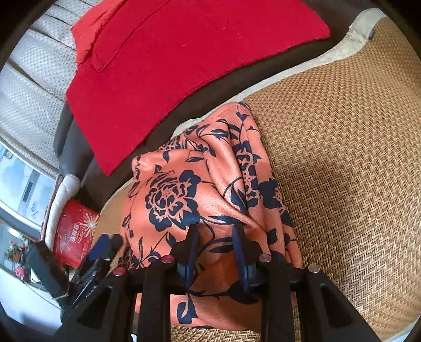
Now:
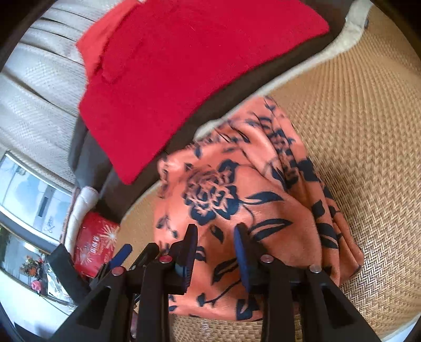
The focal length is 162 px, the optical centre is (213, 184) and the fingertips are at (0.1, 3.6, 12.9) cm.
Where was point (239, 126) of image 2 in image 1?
[206, 136]
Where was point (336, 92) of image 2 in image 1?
[321, 103]
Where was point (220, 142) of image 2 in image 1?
[187, 148]
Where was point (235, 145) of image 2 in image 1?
[200, 155]
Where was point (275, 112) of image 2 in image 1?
[246, 124]
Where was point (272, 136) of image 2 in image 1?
[239, 149]
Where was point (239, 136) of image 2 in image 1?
[205, 145]
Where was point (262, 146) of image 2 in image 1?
[224, 162]
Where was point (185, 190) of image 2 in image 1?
[148, 194]
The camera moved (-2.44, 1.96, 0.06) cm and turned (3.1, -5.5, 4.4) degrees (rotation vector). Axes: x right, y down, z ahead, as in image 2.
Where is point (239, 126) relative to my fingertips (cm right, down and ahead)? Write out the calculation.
In image 1: (206, 136)
Lens distortion: too large to triangulate
Estimated depth ≈ 18.0 cm
Right of the camera ≈ 3.2 cm
Down from the camera ≈ -6.9 cm
Offset = (right, down, depth) - fingertips = (3.2, -6.9, 18.0) - (0.1, 3.6, 12.9) = (3.1, -10.5, 5.1) cm
Would closing now pinch that exact spot? no
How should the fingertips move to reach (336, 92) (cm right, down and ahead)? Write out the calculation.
In image 1: (321, 103)
Lens distortion: too large to triangulate
Estimated depth ≈ 15.1 cm
Right of the camera ≈ 17.5 cm
Down from the camera ≈ -13.1 cm
Offset = (right, down, depth) - fingertips = (17.5, -13.1, 15.1) - (0.1, 3.6, 12.9) = (17.4, -16.7, 2.2) cm
Would closing now pinch that exact spot? no
